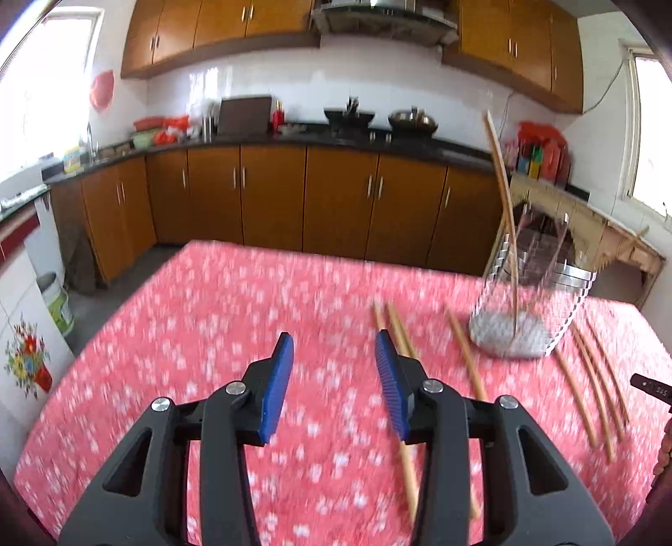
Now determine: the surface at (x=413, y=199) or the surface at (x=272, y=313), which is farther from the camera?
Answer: the surface at (x=413, y=199)
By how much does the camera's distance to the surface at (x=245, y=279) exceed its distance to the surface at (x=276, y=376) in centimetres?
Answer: 26.2 cm
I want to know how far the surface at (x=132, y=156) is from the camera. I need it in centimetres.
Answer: 115.9 cm
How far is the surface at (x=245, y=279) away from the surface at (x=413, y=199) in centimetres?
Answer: 119.9 cm
